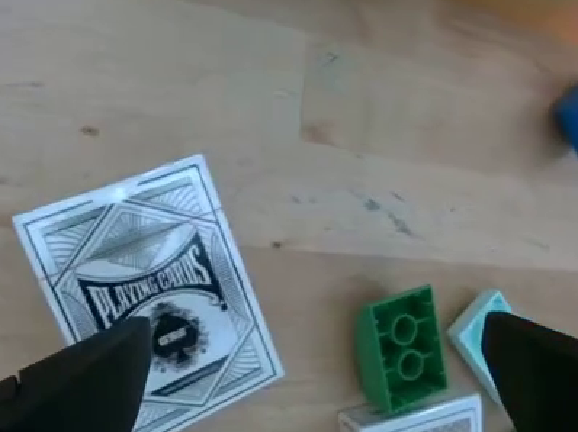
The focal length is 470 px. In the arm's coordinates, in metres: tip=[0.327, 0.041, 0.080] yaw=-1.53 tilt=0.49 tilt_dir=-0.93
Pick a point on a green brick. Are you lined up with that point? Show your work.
Green brick: at (401, 348)
Spot straight below the gripper: (225, 286)
Error right in the image ≈ 0.076 m
Error up in the image ≈ -0.031 m
Image right, in the arm's axes = (cos(yaw), sin(yaw)) = (cos(-1.53), sin(-1.53)) = (0.041, -0.999)
Image up, in the arm's axes = (-sin(yaw), cos(yaw)) = (0.999, 0.041)
Move = error right × image right + error up × image up = 0.076 × (0.041, -0.999) + (-0.031) × (0.999, 0.041) = (-0.028, -0.077) m
Goal = tip + move = (0.327, 0.041) + (-0.028, -0.077) = (0.299, -0.036) m
Length of the move = √((-0.028)² + (-0.077)²) = 0.082 m
Lined up (within 0.02 m)? 0.082 ≥ 0.02, so no
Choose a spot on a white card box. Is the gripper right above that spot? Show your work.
White card box: at (148, 296)
Spot straight below the gripper: (225, 286)
Error right in the image ≈ -0.027 m
Error up in the image ≈ -0.002 m
Image right, in the arm's axes = (cos(yaw), sin(yaw)) = (cos(-1.53), sin(-1.53)) = (0.041, -0.999)
Image up, in the arm's axes = (-sin(yaw), cos(yaw)) = (0.999, 0.041)
Move = error right × image right + error up × image up = -0.027 × (0.041, -0.999) + (-0.002) × (0.999, 0.041) = (-0.003, 0.027) m
Goal = tip + move = (0.327, 0.041) + (-0.003, 0.027) = (0.324, 0.068) m
Length of the move = √((-0.003)² + 0.027²) = 0.027 m
Lined up (within 0.02 m)? 0.027 ≥ 0.02, so no
